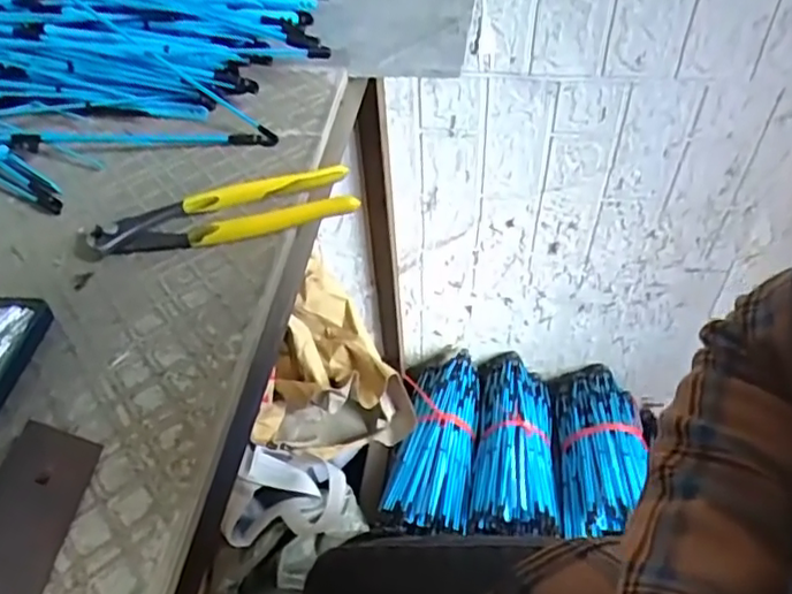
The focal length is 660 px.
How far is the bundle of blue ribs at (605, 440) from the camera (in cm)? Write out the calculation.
Opposite edges: (594, 364), (607, 534)
True span parallel to the image plane ≈ 25.0 cm
Apparent span = sqrt((607 - 594)^2 + (534 - 364)^2) = 170 px
Distance from the camera = focal length * true span / apparent span = 660 * 25.0 / 170 = 97.1 cm
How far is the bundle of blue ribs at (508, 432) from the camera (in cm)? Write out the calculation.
Opposite edges: (515, 352), (509, 533)
True span parallel to the image plane ≈ 27.1 cm
Apparent span = sqrt((515 - 509)^2 + (533 - 352)^2) = 181 px
Distance from the camera = focal length * true span / apparent span = 660 * 27.1 / 181 = 98.8 cm
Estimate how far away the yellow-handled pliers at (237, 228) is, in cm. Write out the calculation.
Opposite edges: (90, 258), (355, 197)
True span parallel to the image plane ≈ 17.5 cm
Apparent span = sqrt((355 - 90)^2 + (258 - 197)^2) = 272 px
Distance from the camera = focal length * true span / apparent span = 660 * 17.5 / 272 = 42.5 cm
